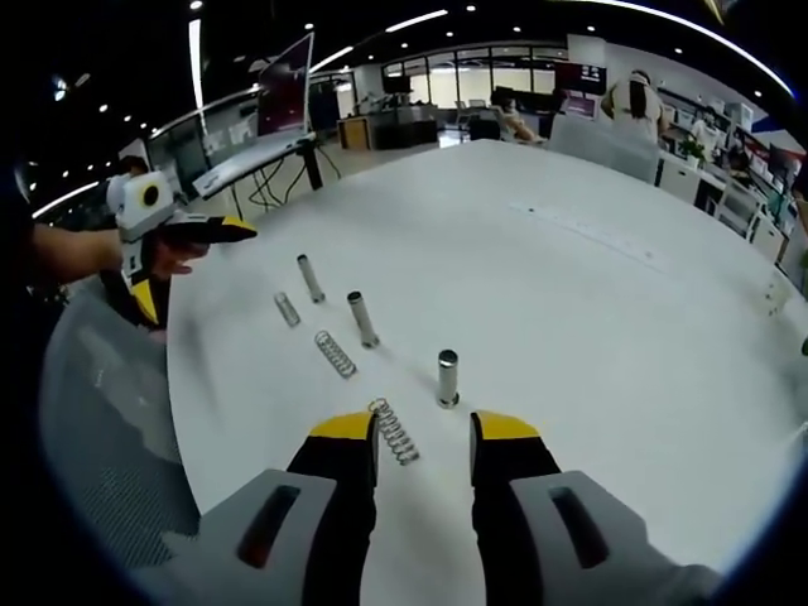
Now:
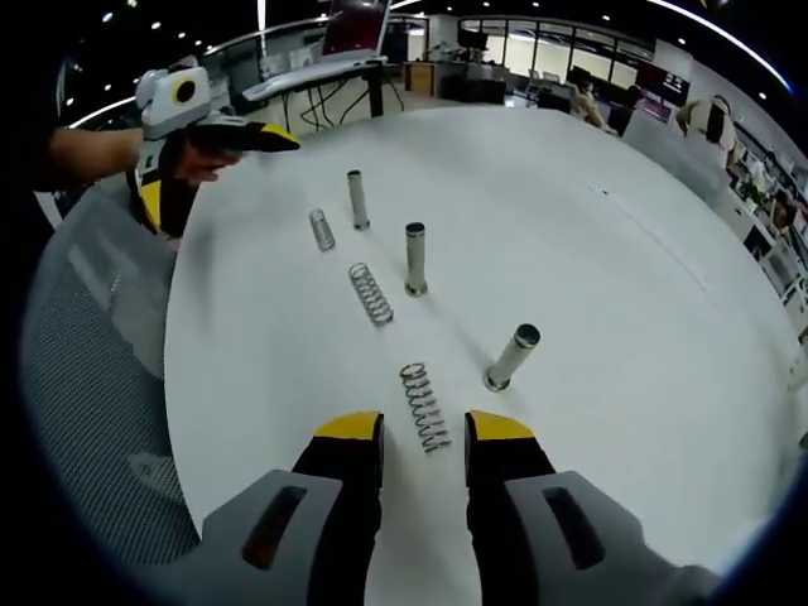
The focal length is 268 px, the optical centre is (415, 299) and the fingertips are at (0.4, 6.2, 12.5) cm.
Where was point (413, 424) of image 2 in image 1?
[386, 445]
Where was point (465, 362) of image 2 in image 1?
[420, 392]
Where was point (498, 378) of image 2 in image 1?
[446, 397]
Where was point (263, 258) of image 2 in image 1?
[245, 340]
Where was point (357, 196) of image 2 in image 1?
[309, 275]
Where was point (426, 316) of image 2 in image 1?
[382, 362]
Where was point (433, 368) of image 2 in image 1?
[395, 401]
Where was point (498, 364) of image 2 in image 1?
[440, 386]
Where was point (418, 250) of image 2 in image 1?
[362, 313]
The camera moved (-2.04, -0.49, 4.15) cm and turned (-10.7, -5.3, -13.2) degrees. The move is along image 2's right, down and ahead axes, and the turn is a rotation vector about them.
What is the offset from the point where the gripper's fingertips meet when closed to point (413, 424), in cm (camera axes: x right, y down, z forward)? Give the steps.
Match in image 1: (386, 445)
Lens distortion: too large to triangulate
Estimated depth ~ 13.1 cm
Right of the camera ~ -0.1 cm
Down from the camera ~ 6.6 cm
Offset = (right, down, depth) - fingertips = (-0.1, 6.6, 13.1) - (0.4, 6.2, 12.5) = (-0.5, 0.4, 0.6) cm
Between the fingers? maybe
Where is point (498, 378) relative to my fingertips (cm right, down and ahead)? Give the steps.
Match in image 1: (446, 397)
Lens distortion: too large to triangulate
Estimated depth ~ 13.6 cm
Right of the camera ~ 4.5 cm
Down from the camera ~ 4.3 cm
Offset = (right, down, depth) - fingertips = (4.5, 4.3, 13.6) - (0.4, 6.2, 12.5) = (4.1, -1.9, 1.1) cm
Between the fingers? no
